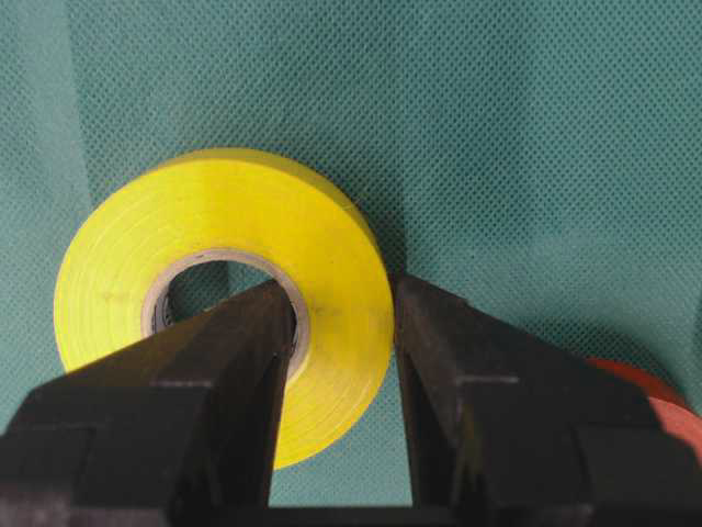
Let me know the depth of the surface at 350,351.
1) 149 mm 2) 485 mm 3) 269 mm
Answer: 1)
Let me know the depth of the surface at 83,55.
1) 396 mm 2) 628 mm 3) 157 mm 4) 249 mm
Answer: 3)
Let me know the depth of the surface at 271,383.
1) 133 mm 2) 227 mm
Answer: 1)
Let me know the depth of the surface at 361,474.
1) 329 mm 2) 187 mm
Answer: 2)
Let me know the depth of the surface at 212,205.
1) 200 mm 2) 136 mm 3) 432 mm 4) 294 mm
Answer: 2)
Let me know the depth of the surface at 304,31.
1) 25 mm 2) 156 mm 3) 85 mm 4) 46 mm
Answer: 2)
